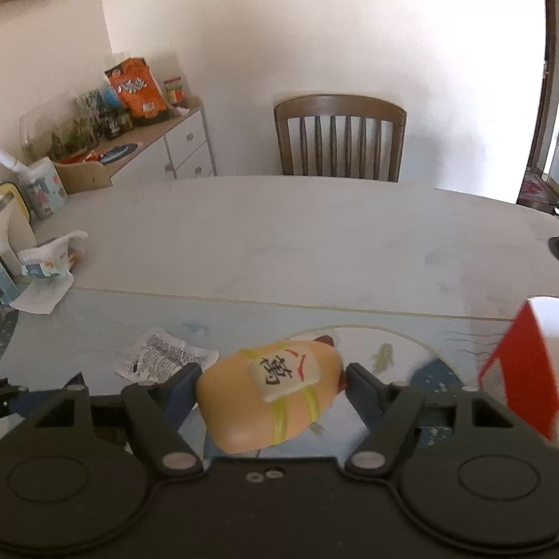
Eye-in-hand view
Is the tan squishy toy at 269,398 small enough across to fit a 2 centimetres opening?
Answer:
No.
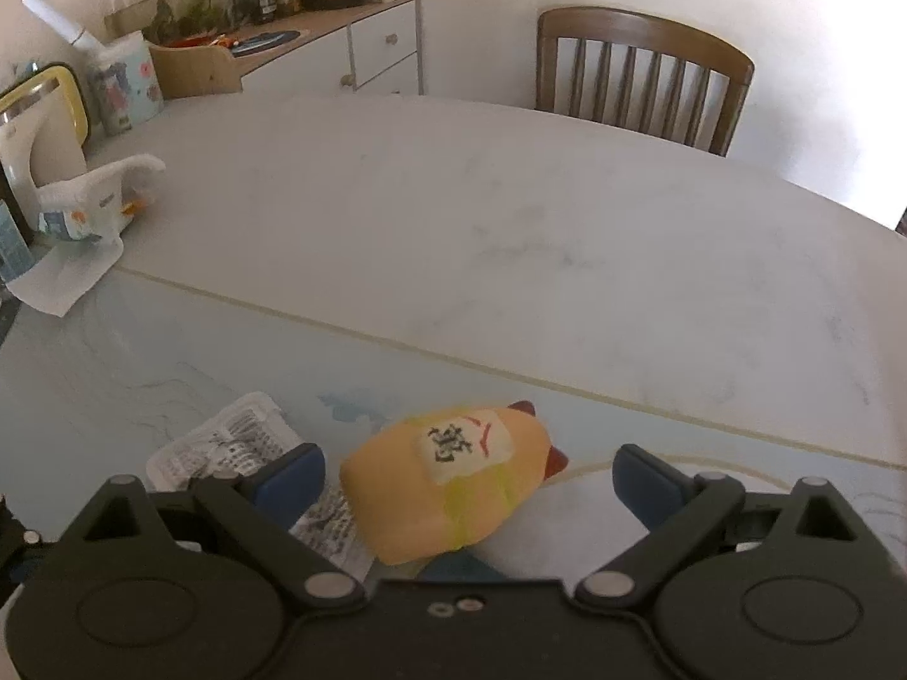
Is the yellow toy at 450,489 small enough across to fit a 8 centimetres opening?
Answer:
Yes.
